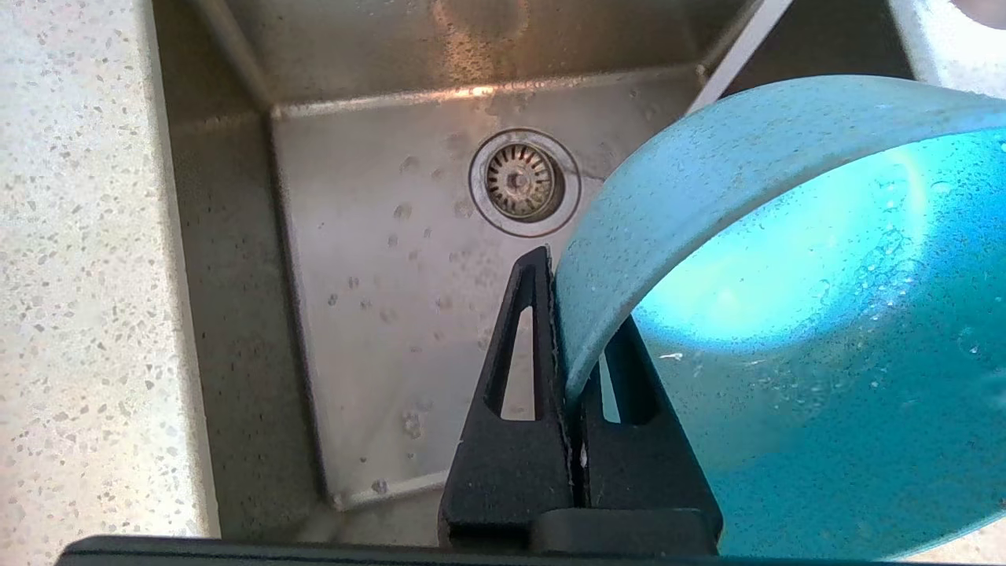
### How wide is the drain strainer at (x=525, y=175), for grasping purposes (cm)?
I'd put it at 11.6 centimeters.

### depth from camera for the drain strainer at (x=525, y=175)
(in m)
Maybe 0.537 meters.

